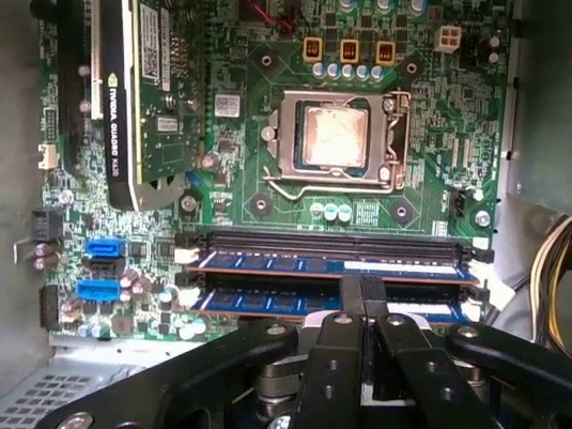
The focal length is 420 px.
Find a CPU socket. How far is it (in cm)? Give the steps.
Pixel: (331, 140)
Opposite edges: (267, 144), (406, 144)
Apparent span = 406 - 267 = 139 px
Real span ≈ 7.2 cm
Distance = focal length × real span / apparent span = 420 × 7.2 / 139 = 21.8 cm
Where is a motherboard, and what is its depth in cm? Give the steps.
Pixel: (258, 76)
Opposite edges: (41, 128), (500, 128)
Apparent span = 500 - 41 = 459 px
Real span ≈ 24.3 cm
Distance = focal length × real span / apparent span = 420 × 24.3 / 459 = 22.2 cm
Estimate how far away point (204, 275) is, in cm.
21.5
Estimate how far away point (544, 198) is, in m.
0.192
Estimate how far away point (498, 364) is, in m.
0.100
